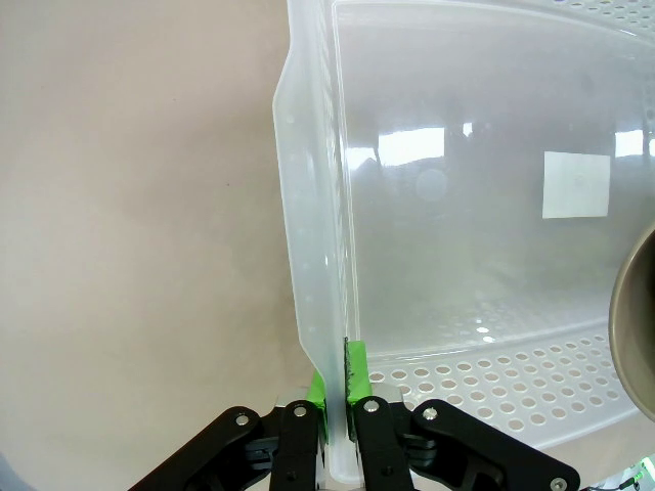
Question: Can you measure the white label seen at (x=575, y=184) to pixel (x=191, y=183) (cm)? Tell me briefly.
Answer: Pixel (x=191, y=183) lies at a distance from the white label seen at (x=575, y=184) of about 20.4 centimeters.

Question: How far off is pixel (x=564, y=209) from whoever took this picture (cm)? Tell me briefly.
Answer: The estimated depth of pixel (x=564, y=209) from the camera is 17.4 centimeters.

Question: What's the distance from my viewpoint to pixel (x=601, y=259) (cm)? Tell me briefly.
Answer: Pixel (x=601, y=259) sits 18.1 centimeters from the camera.

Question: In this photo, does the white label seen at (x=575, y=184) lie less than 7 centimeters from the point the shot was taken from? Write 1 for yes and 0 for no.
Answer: 0

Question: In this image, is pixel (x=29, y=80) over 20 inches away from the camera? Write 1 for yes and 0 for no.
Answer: 0

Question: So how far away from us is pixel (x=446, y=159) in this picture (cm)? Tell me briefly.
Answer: The camera sees pixel (x=446, y=159) at a depth of 16.9 centimeters.

